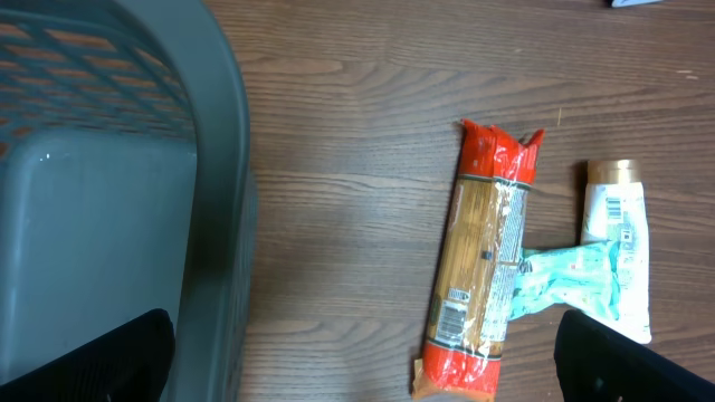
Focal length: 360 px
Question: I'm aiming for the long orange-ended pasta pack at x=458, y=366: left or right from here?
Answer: right

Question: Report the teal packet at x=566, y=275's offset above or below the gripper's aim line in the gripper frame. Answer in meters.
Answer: down: 0.169

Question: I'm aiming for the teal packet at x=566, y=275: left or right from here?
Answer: right

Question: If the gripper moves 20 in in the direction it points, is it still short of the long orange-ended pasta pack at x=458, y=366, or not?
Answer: No

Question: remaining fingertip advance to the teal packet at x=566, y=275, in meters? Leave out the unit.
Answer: 0.244

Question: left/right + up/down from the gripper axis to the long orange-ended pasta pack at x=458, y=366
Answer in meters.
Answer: right: 0.104 / down: 0.247

